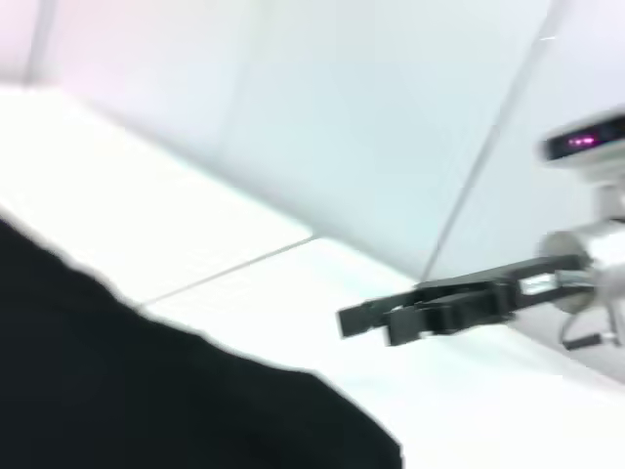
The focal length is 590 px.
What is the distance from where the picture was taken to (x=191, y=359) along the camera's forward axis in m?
0.47

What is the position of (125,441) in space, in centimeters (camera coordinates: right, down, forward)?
(-11.2, 12.6, 37.2)

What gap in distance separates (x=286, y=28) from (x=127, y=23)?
270 mm

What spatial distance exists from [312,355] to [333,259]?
253mm

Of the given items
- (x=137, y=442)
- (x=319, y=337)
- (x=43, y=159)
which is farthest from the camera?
(x=43, y=159)

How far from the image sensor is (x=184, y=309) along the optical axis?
1.788 ft

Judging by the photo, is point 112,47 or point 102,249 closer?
point 102,249

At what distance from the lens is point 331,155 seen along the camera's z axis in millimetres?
860

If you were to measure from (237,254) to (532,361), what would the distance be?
372 millimetres

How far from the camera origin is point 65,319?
0.46 metres

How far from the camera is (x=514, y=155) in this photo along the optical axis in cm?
76.8

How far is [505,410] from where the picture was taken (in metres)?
0.58

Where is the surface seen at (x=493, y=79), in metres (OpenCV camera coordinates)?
(0.238, -0.201, 0.761)

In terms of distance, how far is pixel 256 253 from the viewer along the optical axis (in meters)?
0.71

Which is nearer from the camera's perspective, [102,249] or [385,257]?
[102,249]

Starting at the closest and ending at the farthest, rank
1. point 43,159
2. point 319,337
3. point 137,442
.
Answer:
point 137,442 → point 319,337 → point 43,159

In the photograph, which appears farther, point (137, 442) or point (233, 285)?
point (233, 285)

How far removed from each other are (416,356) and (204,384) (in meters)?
0.26

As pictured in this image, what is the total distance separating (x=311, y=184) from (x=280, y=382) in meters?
0.45

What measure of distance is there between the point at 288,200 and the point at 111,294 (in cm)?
43.0

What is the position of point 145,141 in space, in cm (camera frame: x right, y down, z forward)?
(-25.8, -15.5, 95.8)

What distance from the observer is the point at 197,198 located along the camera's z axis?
809mm

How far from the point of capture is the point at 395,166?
2.719ft
